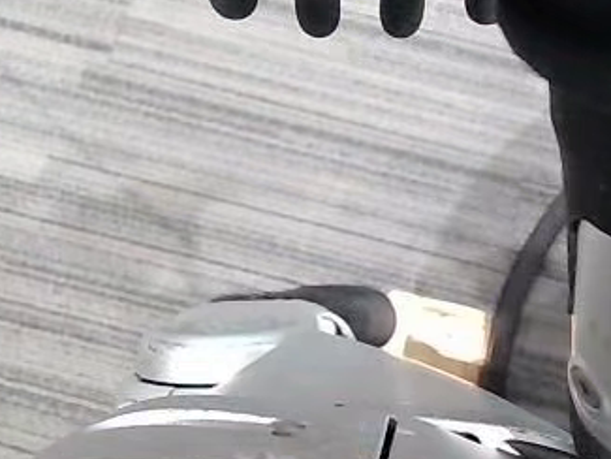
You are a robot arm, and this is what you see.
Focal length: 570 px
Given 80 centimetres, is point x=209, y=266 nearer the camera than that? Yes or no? yes
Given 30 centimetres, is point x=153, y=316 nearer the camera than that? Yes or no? no
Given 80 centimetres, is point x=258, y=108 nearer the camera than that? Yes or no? yes
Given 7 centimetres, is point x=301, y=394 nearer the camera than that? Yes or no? no
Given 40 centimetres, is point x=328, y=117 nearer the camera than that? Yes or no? no
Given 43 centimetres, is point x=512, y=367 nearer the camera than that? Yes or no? no
